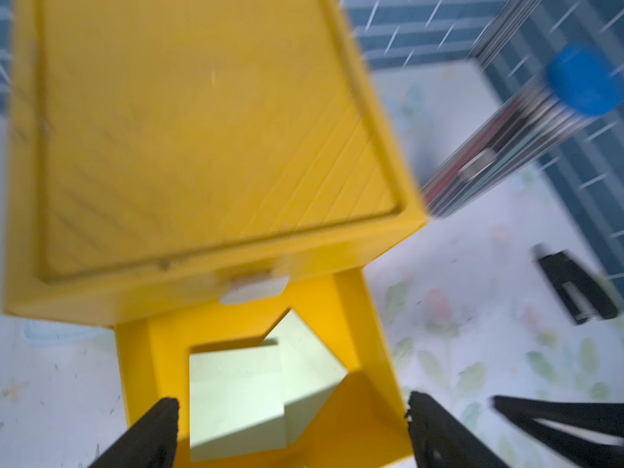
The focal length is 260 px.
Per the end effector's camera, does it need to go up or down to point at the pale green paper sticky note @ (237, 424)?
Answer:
down
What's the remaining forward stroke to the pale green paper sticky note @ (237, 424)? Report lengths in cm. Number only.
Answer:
6.7
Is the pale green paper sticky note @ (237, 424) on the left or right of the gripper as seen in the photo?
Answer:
left
